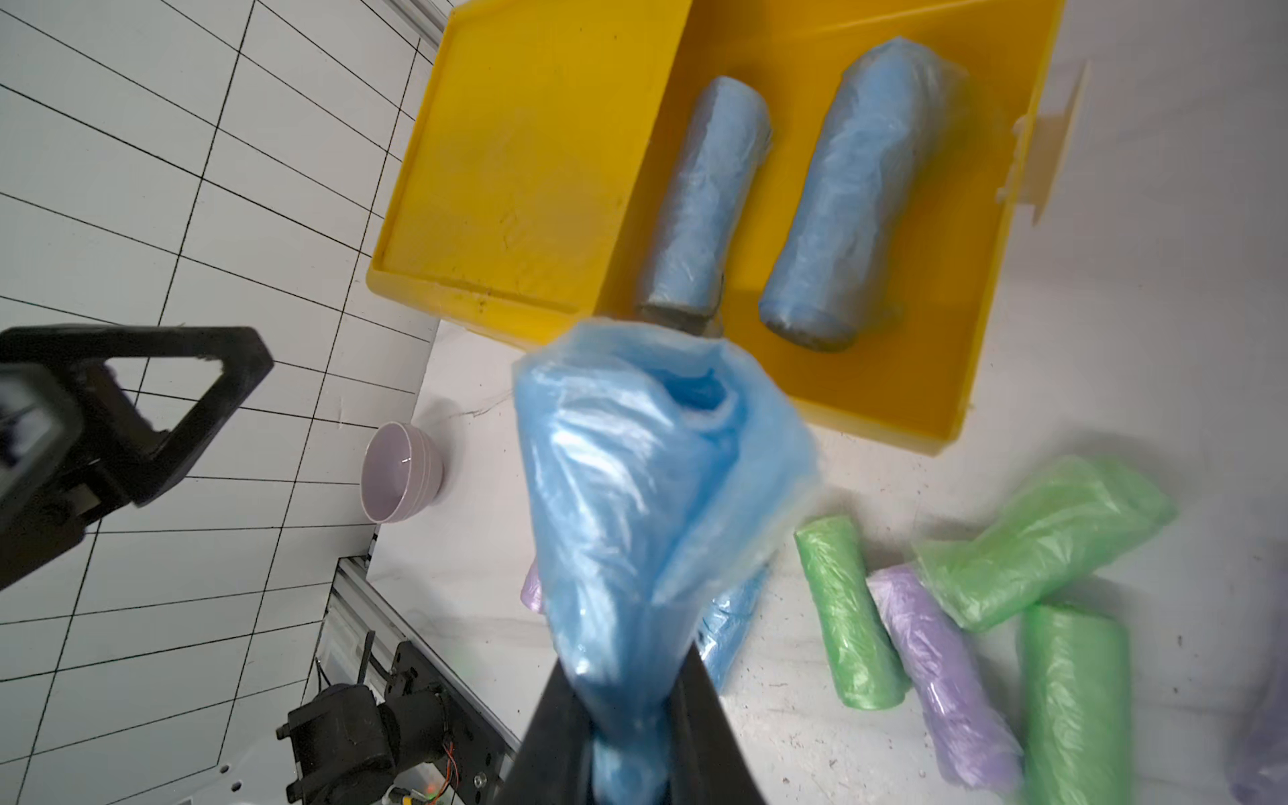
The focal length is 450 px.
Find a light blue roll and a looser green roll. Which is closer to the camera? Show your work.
Light blue roll: at (883, 127), depth ≈ 16.9 cm
Looser green roll: at (869, 677), depth ≈ 26.4 cm
Comparison: 16.9 < 26.4
Answer: light blue roll
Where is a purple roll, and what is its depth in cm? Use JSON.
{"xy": [977, 747], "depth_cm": 23.1}
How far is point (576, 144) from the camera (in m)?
0.21
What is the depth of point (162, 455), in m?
0.17
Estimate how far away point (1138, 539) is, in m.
0.22
